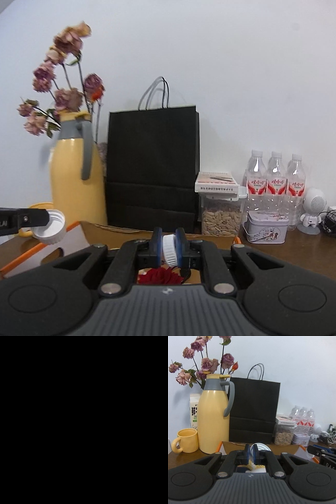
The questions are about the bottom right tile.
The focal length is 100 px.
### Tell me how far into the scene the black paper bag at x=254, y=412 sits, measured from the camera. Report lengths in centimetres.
Somewhere near 48.1 centimetres.

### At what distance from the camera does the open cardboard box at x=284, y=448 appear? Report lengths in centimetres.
About 37.0 centimetres.

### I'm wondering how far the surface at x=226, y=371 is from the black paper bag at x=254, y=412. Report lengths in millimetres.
About 298 millimetres.

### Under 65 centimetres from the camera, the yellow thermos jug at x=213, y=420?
yes

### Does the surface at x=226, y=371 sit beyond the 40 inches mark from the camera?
no

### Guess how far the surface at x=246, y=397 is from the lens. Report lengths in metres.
Close to 0.468 metres.

